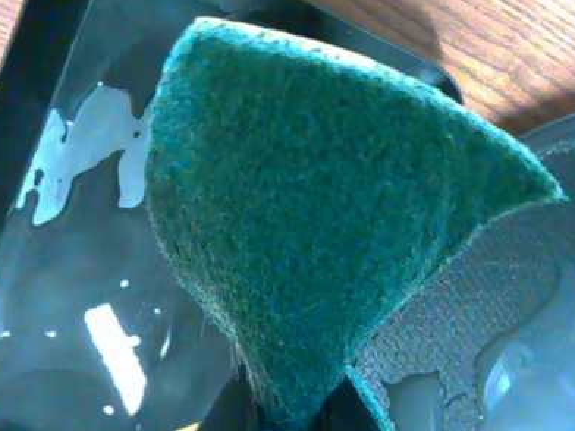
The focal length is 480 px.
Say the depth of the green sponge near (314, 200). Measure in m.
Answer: 0.067m
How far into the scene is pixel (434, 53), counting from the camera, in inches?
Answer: 9.9in
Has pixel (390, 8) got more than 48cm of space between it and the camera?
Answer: no
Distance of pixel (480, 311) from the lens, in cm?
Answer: 27.5cm
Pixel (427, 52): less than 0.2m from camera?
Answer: no
